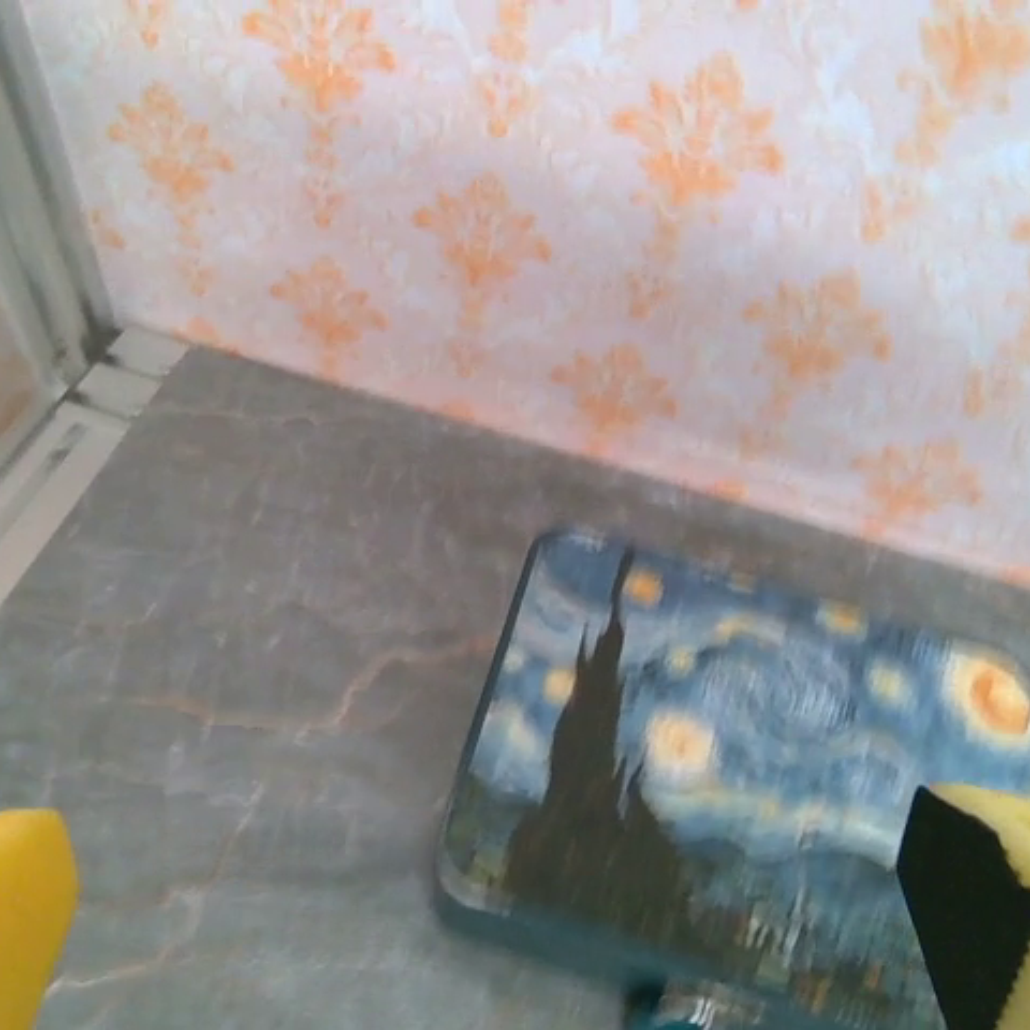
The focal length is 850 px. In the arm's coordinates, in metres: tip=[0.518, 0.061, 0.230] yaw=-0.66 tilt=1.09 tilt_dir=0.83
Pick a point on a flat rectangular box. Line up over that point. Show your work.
Flat rectangular box: at (741, 773)
Spot straight below the gripper: (391, 1028)
Gap right in the picture ≈ 0.097 m
Gap up in the picture ≈ 0.060 m
Picture right, in the arm's axes = (cos(yaw), sin(yaw)) = (cos(-0.66), sin(-0.66)) = (0.790, -0.613)
Picture up, in the arm's axes = (-sin(yaw), cos(yaw)) = (0.613, 0.790)
Move = gap right * picture right + gap up * picture up = 0.097 * (0.790, -0.613) + 0.060 * (0.613, 0.790) = (0.113, -0.012) m
New position = tip + move = (0.518, 0.061) + (0.113, -0.012) = (0.631, 0.049) m
Length of the move = sqrt(0.113^2 + (-0.012)^2) = 0.114 m
Lined up before the move (within 0.02 m)? 0.114 >= 0.02, so no
